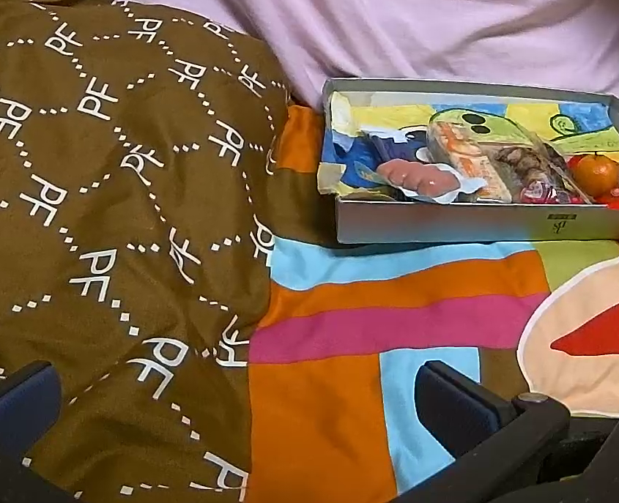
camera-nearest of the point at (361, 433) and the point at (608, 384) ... the point at (361, 433)
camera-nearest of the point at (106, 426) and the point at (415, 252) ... the point at (106, 426)
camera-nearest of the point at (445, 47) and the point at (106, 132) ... the point at (106, 132)
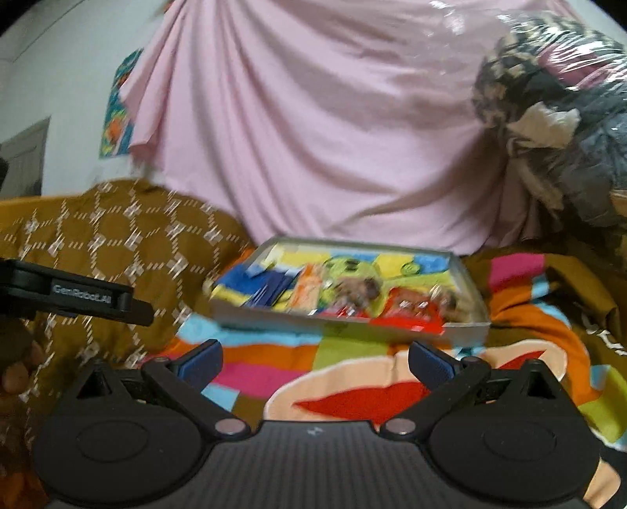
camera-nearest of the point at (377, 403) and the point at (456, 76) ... the point at (377, 403)
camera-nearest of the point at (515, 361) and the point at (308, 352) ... the point at (515, 361)
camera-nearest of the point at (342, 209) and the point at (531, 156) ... the point at (531, 156)
